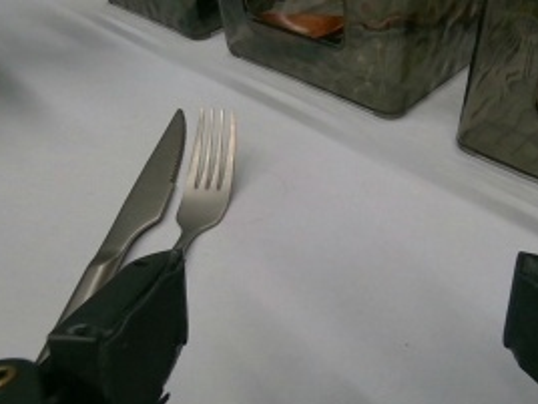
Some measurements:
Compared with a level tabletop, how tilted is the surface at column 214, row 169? 1 deg.
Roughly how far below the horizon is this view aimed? 42 deg.
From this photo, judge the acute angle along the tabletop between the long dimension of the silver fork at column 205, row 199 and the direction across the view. 87 deg.
